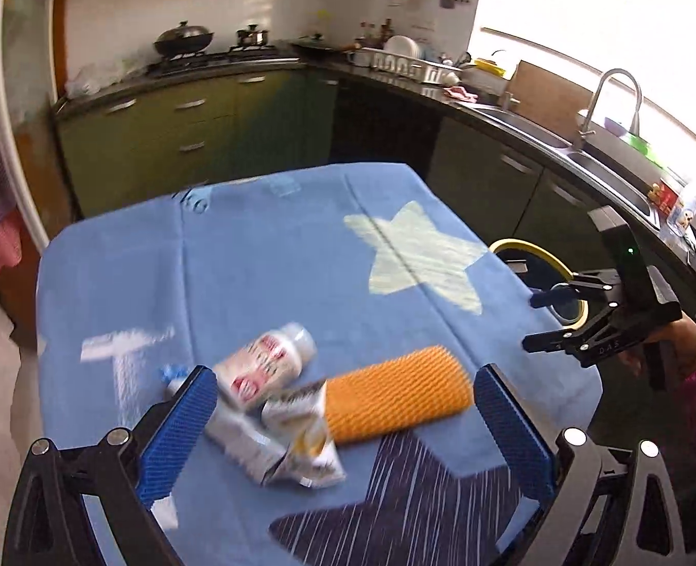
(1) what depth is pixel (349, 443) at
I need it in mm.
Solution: 237 millimetres.
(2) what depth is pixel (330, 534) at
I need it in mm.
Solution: 180 millimetres.
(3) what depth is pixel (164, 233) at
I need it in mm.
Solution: 374 millimetres.
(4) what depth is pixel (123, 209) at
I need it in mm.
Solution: 374 millimetres.
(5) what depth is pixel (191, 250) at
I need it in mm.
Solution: 365 millimetres.
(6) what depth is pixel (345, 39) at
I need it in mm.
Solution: 1562 millimetres.
